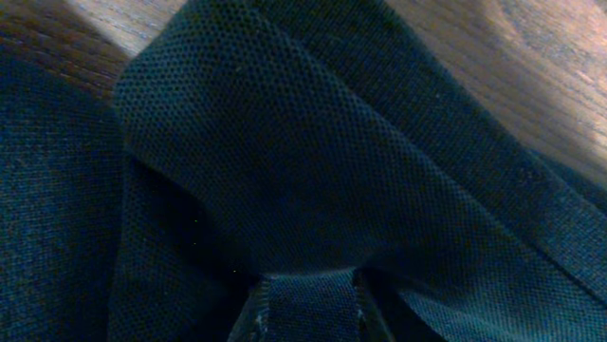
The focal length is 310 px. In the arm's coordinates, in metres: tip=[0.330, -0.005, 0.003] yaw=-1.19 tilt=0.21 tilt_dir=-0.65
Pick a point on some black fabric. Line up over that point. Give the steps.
Black fabric: pixel (298, 199)
Going straight down, the gripper lands at: (302, 280)
Offset right in the image ≈ -0.001 m
Offset up in the image ≈ 0.027 m
Image right, in the arm's axes = (cos(yaw), sin(yaw)) = (cos(-1.19), sin(-1.19)) = (0.372, -0.928)
Image up, in the arm's axes = (-sin(yaw), cos(yaw)) = (0.928, 0.372)
Move = offset right × image right + offset up × image up = -0.001 × (0.372, -0.928) + 0.027 × (0.928, 0.372) = (0.025, 0.011) m
New position = tip + move = (0.330, -0.005) + (0.025, 0.011) = (0.355, 0.006) m
Length of the move = √(0.025² + 0.011²) = 0.027 m
Lined up to begin with (within 0.02 m)? 0.027 ≥ 0.02, so no
